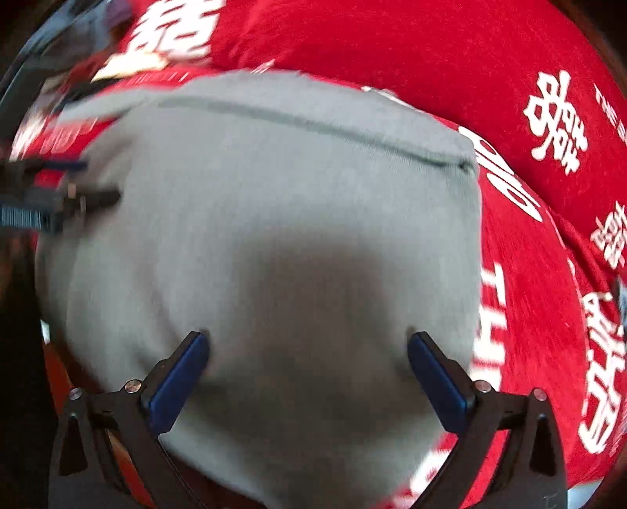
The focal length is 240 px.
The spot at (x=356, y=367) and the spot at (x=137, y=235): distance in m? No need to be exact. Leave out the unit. 0.13
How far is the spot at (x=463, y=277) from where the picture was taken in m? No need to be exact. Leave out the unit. 0.12
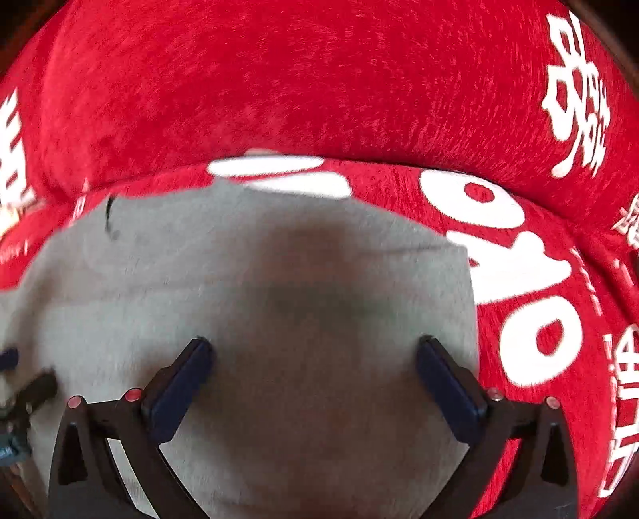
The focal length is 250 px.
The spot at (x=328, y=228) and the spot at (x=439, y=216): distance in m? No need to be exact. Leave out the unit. 0.08
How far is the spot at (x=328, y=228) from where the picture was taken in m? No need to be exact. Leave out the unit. 0.14
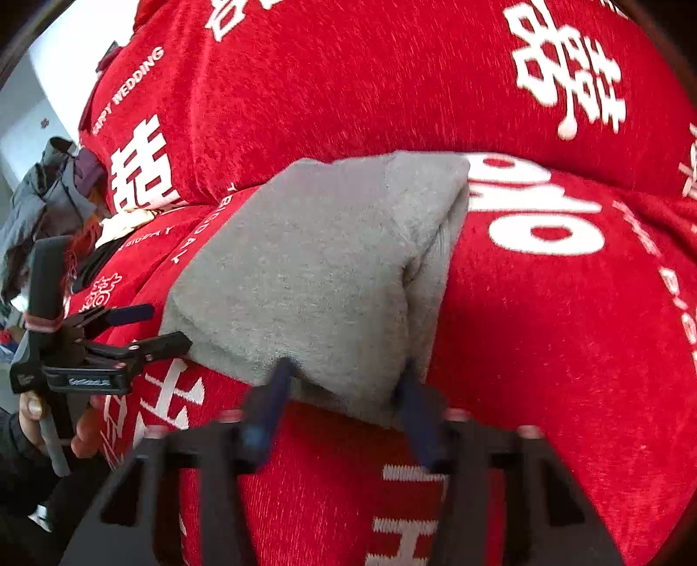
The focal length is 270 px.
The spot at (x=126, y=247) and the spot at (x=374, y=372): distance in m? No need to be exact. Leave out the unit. 0.71
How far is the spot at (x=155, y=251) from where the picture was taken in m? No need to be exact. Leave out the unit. 0.45
